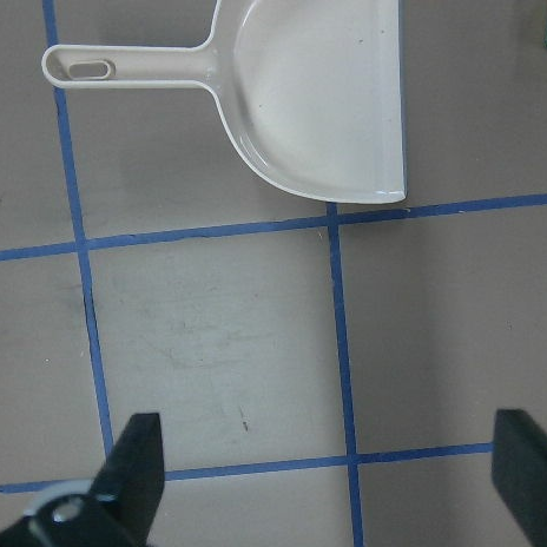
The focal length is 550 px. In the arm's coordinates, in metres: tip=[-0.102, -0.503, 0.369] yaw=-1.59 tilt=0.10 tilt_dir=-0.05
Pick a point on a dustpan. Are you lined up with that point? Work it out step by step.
Dustpan: at (314, 101)
Where the gripper would land: (308, 281)
Error right in the picture ≈ 0.008 m
Error up in the picture ≈ 0.163 m
Picture right, in the arm's axes = (cos(yaw), sin(yaw)) = (cos(-1.59), sin(-1.59)) = (-0.019, -1.000)
Picture up, in the arm's axes = (-sin(yaw), cos(yaw)) = (1.000, -0.019)
Move = error right × picture right + error up × picture up = 0.008 × (-0.019, -1.000) + 0.163 × (1.000, -0.019) = (0.163, -0.011) m
New position = tip + move = (-0.102, -0.503) + (0.163, -0.011) = (0.061, -0.514) m
Length of the move = √(0.163² + (-0.011)²) = 0.163 m
Lined up (within 0.02 m)? 0.163 ≥ 0.02, so no
